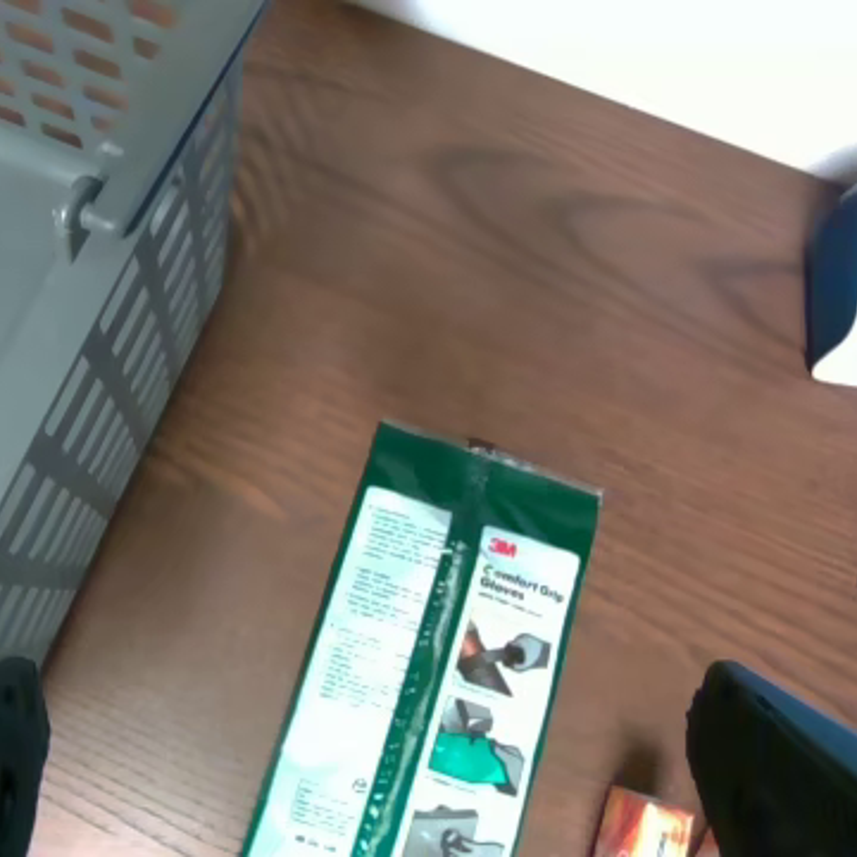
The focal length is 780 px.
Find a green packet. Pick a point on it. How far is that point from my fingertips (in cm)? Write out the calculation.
Where the fingertips would meet: pixel (355, 702), depth ≈ 9.5 cm
Green packet: pixel (408, 753), depth ≈ 40.4 cm
Forward = object depth - fingertip depth = 40.4 - 9.5 = 30.9 cm
Right of the fingertips ≈ 2.5 cm
Down from the fingertips ≈ 13.6 cm
Straight-line distance = sqrt(forward^2 + right^2 + down^2) = sqrt(30.9^2 + 2.5^2 + 13.6^2) = 33.9 cm
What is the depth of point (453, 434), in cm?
46.3
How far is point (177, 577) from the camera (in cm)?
42.8
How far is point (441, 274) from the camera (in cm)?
49.0
